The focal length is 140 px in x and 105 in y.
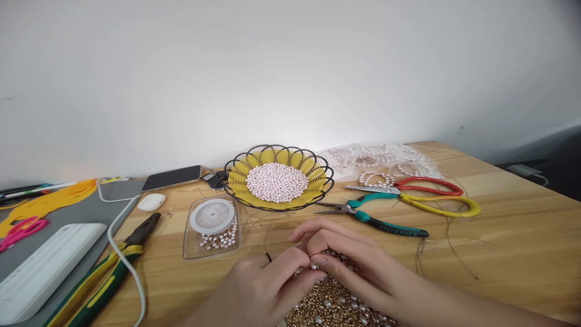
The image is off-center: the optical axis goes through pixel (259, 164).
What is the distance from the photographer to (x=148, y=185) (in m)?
0.383

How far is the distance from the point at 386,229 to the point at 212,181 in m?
0.347

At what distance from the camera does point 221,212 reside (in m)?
0.274

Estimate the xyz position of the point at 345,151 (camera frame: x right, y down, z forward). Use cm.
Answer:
(22.6, -4.5, 37.4)

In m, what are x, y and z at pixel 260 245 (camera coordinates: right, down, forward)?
(0.001, 0.176, 0.231)

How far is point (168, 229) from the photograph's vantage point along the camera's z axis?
278mm

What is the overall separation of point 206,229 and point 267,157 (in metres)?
0.237

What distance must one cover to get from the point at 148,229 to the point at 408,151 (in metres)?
0.616

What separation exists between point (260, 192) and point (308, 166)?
0.133 meters

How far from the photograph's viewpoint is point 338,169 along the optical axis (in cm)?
34.5

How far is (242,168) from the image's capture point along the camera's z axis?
33.6 cm

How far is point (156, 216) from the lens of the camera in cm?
28.2

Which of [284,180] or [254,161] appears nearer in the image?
[284,180]

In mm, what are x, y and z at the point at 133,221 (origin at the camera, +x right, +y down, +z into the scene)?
(-272, 165, 305)

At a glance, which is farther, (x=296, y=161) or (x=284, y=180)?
(x=296, y=161)

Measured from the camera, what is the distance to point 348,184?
12.17 inches

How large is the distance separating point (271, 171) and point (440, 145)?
46.8 cm

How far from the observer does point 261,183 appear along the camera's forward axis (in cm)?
31.0

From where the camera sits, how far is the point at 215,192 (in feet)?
1.084

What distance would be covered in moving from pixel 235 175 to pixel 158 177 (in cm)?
23.8
